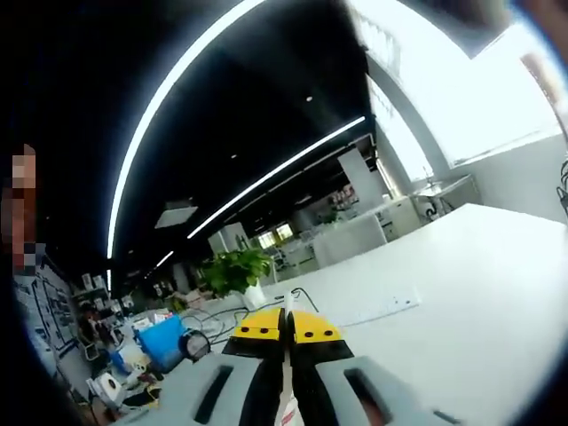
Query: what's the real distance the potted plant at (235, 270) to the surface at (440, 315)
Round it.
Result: roughly 0.8 m
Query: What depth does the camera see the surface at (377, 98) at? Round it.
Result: roughly 2.5 m
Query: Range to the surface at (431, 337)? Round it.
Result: roughly 0.2 m
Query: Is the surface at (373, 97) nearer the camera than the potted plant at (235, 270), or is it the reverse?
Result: the potted plant at (235, 270)
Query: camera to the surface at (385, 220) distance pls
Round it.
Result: roughly 2.7 m
